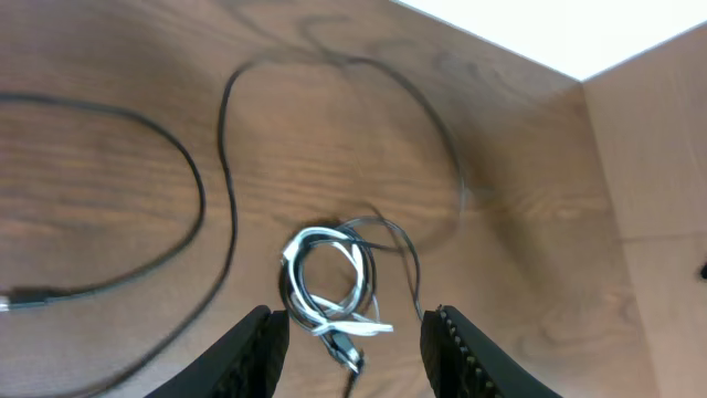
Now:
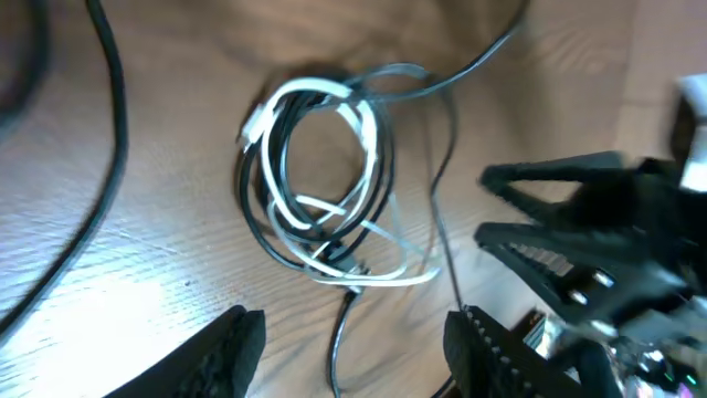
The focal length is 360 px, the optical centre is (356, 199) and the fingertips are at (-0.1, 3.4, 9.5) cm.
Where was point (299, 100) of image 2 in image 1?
[310, 238]
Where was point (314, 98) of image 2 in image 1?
[319, 237]
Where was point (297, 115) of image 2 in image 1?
[309, 246]
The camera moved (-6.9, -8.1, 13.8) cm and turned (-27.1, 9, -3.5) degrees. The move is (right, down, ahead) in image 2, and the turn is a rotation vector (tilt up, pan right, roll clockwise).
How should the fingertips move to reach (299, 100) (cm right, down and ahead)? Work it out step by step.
Same point in image 1: (310, 238)
Lens distortion: small
Corrected for the turn = (310, 238) rotated by (27.1, -9, 3.5) degrees = (248, 54)
Shift in x = 248 - 299 = -51 px
Pixels from centre = 248 - 356 = -108 px
Depth = (focal length · move right - pixels from centre · move ahead) / shift = (360 · (-6.9) - (-108) · 13.8) / (-51) = (-2484 - (-1490.4)) / (-51) = -993.6 / (-51) = 19.5 cm
Right of the camera = (x - centre x) · depth / focal length = (299 - 356) · 19.5 / 360 = -3.1 cm
Down from the camera = (y - centre y) · depth / focal length = (100 - 199) · 19.5 / 360 = -5.4 cm
From the fingertips = (right, down, depth) - fingertips = (-3.1, -5.4, 19.5) - (-0.1, 3.4, 9.5) = (-3.0, -8.8, 10.0) cm
Would the fingertips close on that exact spot? no
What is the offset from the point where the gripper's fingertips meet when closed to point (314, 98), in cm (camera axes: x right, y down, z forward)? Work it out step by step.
Same point in image 1: (319, 237)
Lens distortion: small
Corrected for the turn = (319, 237) rotated by (27.1, -9, 3.5) degrees = (258, 54)
Shift in x = 258 - 314 = -56 px
Pixels from centre = 258 - 356 = -98 px
Depth = (focal length · move right - pixels from centre · move ahead) / shift = (360 · (-6.9) - (-98) · 13.8) / (-56) = (-2484 - (-1352.4)) / (-56) = -1131.6 / (-56) = 20.2 cm
Right of the camera = (x - centre x) · depth / focal length = (314 - 356) · 20.2 / 360 = -2.4 cm
Down from the camera = (y - centre y) · depth / focal length = (98 - 199) · 20.2 / 360 = -5.7 cm
From the fingertips = (right, down, depth) - fingertips = (-2.4, -5.7, 20.2) - (-0.1, 3.4, 9.5) = (-2.3, -9.1, 10.7) cm
Would the fingertips close on that exact spot? no
